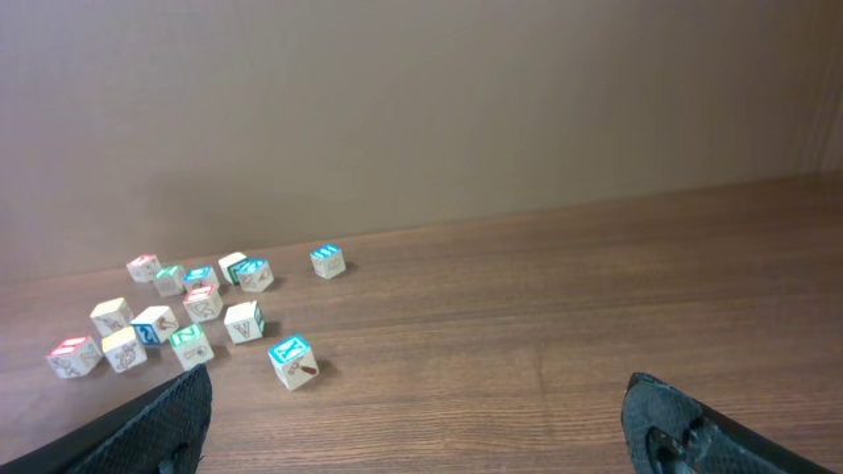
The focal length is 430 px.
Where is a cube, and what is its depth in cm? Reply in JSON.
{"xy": [291, 354], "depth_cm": 36.2}
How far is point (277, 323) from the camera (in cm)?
46.4
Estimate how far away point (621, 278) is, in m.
0.435
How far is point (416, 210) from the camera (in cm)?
63.1
